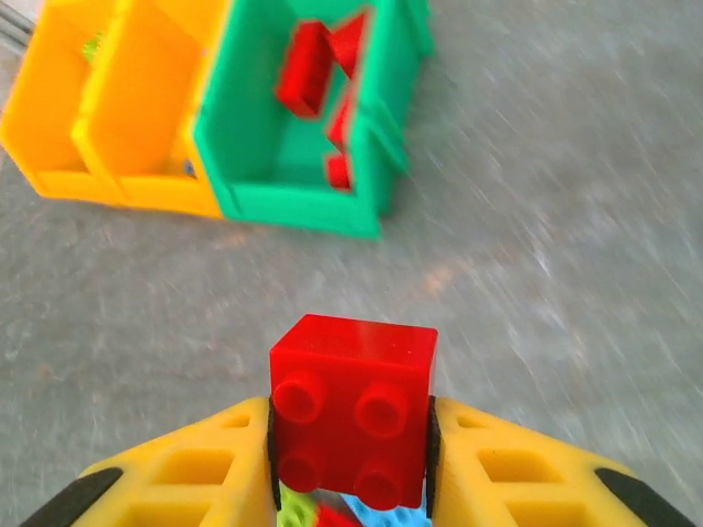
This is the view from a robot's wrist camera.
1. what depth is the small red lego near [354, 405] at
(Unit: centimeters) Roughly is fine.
About 8 centimeters.
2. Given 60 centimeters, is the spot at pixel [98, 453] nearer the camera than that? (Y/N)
Y
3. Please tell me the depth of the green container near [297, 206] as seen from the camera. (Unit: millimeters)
Around 270 millimeters.
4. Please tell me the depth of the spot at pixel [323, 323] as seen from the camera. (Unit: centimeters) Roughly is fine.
Estimated at 10 centimeters.
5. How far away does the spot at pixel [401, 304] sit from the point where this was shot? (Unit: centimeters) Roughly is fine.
The depth is 27 centimeters.
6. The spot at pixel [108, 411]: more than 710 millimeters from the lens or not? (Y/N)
N
